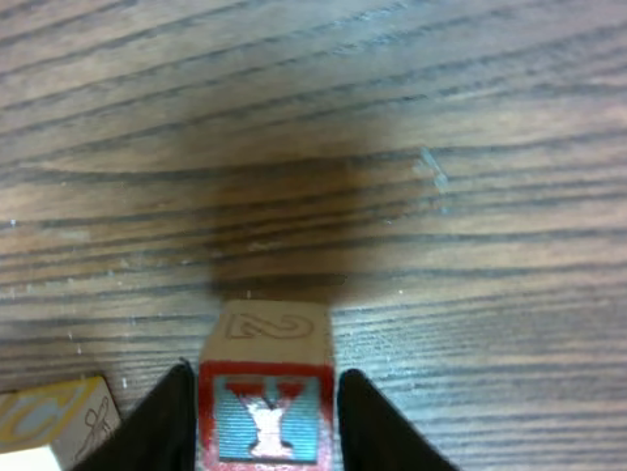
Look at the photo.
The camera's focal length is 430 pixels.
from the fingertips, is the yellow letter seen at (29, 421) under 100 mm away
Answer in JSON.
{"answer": true}
